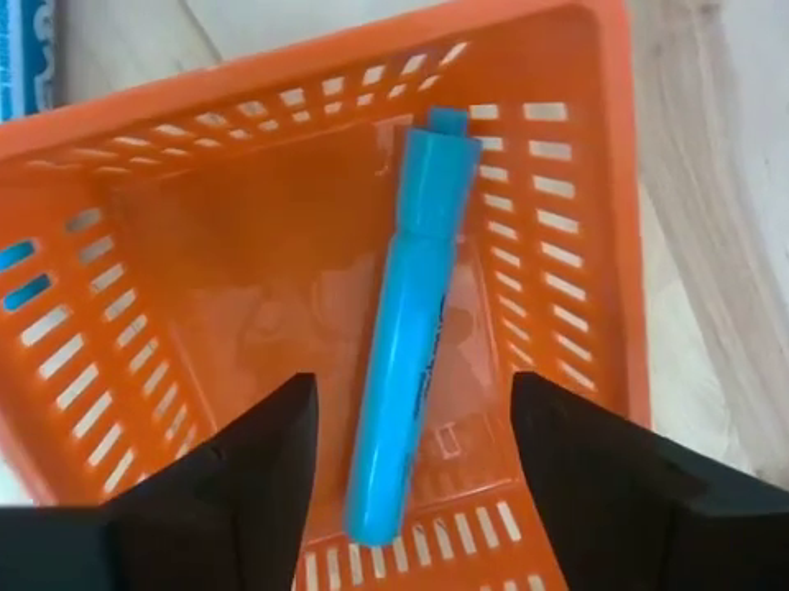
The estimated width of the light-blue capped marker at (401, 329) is 0.6 in.
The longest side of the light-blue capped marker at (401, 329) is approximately 4.6 in.
